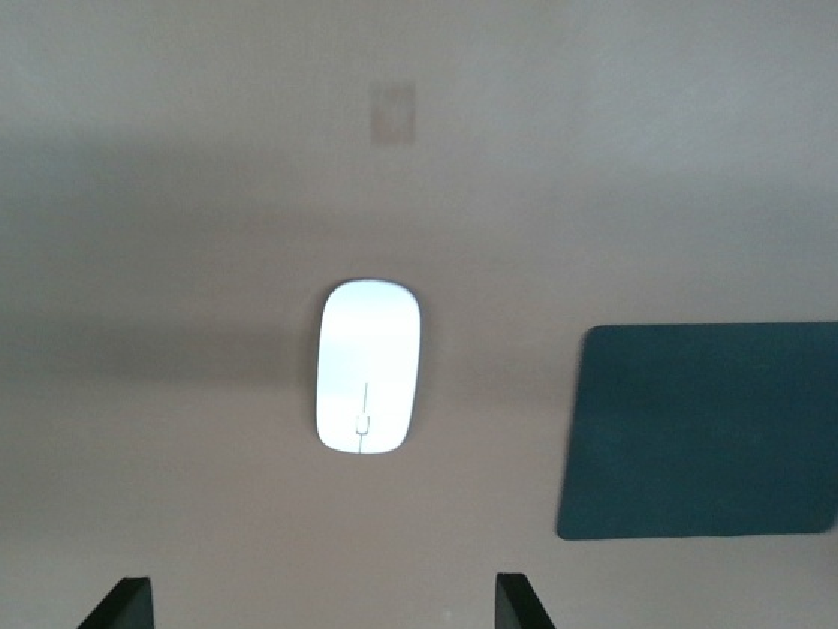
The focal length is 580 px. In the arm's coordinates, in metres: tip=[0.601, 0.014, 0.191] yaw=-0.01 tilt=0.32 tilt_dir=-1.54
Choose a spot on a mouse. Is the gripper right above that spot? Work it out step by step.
Mouse: pixel (370, 330)
Where the gripper would land: (340, 341)
Gap right in the image ≈ 0.018 m
Gap up in the image ≈ 0.006 m
Image right, in the arm's axes = (cos(yaw), sin(yaw)) = (cos(-0.01), sin(-0.01)) = (1.000, -0.010)
Image up, in the arm's axes = (-sin(yaw), cos(yaw)) = (0.010, 1.000)
Move = gap right × image right + gap up × image up = 0.018 × (1.000, -0.010) + 0.006 × (0.010, 1.000) = (0.018, 0.006) m
Goal = tip + move = (0.601, 0.014) + (0.018, 0.006) = (0.619, 0.020) m
Distance to move = √(0.018² + 0.006²) = 0.019 m
Lined up (within 0.02 m)? 0.019 < 0.02, so yes
